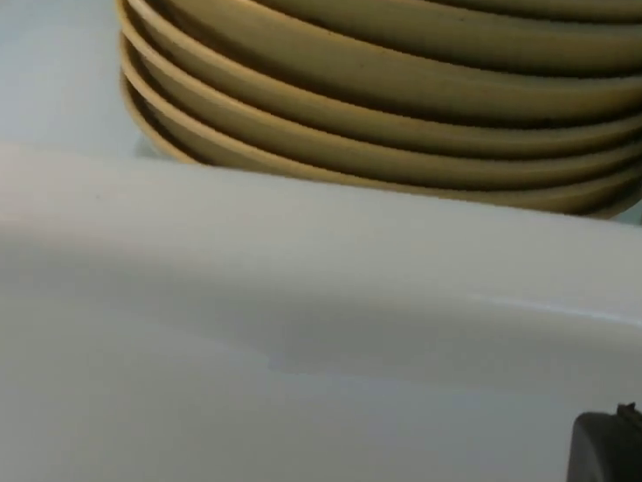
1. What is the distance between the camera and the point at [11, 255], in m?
Approximately 0.13 m.
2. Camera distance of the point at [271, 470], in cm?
Approximately 18 cm.
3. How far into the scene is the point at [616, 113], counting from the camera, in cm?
23 cm or so.
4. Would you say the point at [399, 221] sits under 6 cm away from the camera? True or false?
False.
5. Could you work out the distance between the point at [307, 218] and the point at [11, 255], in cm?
Just about 5 cm.
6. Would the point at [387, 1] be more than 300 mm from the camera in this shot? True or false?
False.
